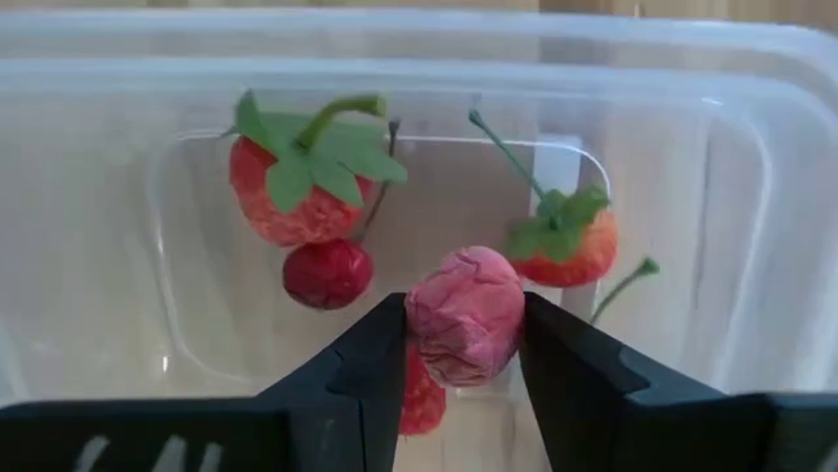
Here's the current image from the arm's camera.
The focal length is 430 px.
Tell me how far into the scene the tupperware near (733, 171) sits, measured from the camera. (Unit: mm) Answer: 123
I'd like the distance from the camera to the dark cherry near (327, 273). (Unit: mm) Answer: 109
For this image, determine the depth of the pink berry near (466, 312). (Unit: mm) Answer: 90
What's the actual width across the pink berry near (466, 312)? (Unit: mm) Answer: 28
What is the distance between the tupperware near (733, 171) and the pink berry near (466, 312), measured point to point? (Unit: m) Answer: 0.095
